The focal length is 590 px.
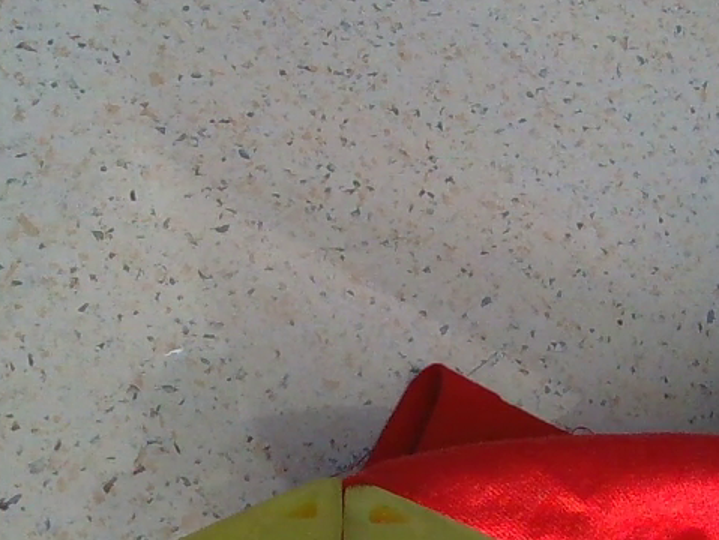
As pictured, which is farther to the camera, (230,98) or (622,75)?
(622,75)

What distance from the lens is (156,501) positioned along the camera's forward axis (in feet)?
0.528

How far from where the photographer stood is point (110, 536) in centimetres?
15.6

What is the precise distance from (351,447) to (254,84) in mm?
122

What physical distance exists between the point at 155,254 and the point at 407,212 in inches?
3.28

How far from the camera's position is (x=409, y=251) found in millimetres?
198

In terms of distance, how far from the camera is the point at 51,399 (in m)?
0.159

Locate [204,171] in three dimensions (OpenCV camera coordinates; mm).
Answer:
(-49, -31, 184)

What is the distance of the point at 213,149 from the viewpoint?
186 millimetres

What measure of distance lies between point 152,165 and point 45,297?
1.99 inches

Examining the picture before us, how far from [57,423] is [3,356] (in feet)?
0.079

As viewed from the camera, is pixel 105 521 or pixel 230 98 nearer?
pixel 105 521

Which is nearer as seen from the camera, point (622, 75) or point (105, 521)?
point (105, 521)

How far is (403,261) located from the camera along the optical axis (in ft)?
0.645

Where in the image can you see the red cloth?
(605,530)

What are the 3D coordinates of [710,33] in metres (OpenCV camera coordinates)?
(0.147, -0.099, 0.255)

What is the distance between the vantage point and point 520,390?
19.9cm

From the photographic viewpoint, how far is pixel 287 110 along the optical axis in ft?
0.642
